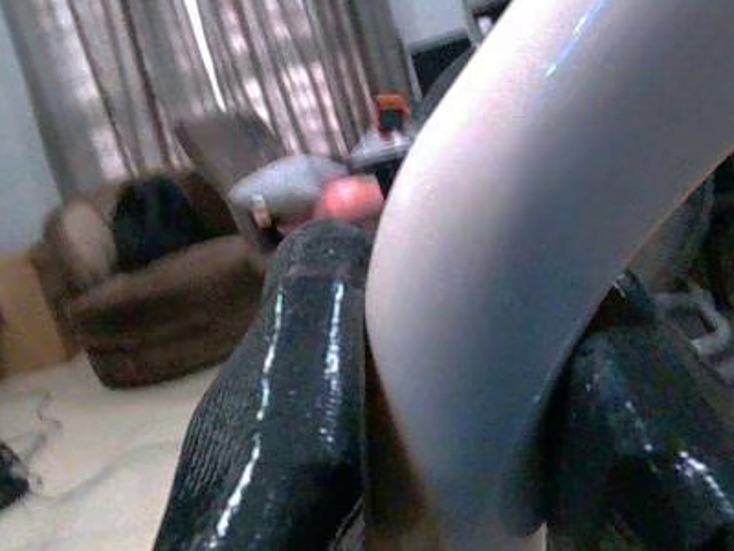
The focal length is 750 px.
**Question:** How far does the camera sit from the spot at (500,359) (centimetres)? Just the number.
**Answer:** 6.7

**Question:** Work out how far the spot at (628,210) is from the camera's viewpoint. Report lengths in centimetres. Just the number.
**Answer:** 6.2

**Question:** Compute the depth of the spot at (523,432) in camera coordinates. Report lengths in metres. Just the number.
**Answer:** 0.069

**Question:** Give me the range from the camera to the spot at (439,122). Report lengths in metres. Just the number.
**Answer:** 0.069

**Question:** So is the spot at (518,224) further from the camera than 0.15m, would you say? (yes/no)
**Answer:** no

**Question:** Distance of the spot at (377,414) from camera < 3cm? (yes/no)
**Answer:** no

